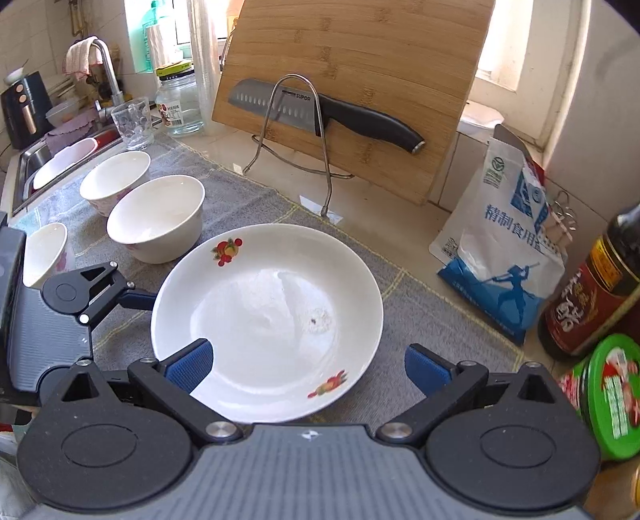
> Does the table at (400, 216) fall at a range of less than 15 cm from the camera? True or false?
false
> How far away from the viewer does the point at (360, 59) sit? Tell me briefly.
Along the camera's viewing axis, the point at (360, 59) is 25.1 cm out.
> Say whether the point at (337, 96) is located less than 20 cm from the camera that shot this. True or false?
false
